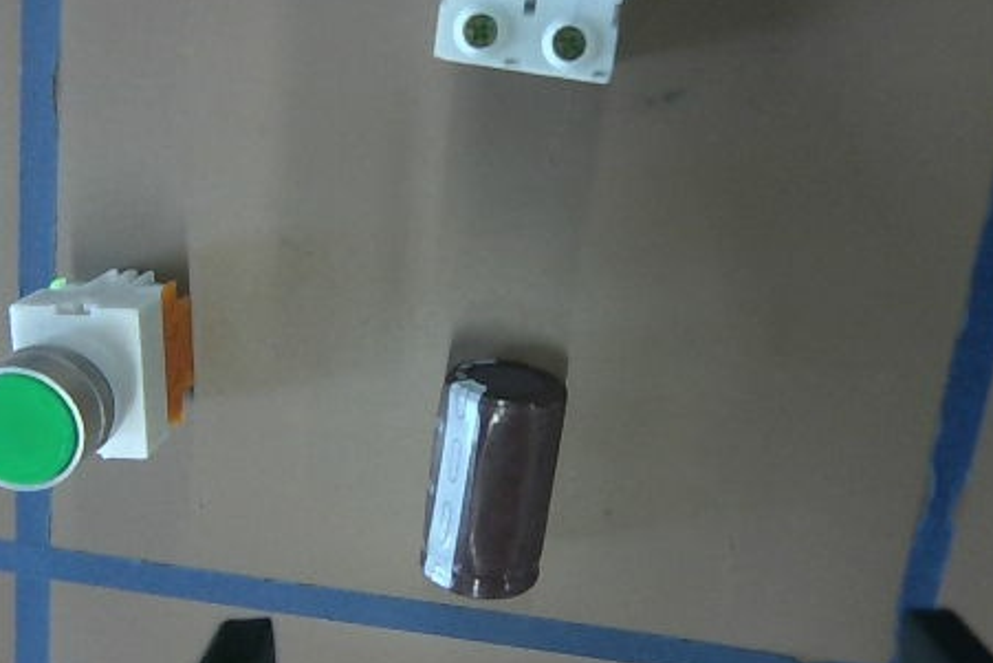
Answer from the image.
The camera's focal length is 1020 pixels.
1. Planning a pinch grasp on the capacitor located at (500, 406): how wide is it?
3.0 centimeters
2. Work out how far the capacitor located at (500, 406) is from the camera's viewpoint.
24.0 centimeters
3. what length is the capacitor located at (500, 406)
5.7 centimeters
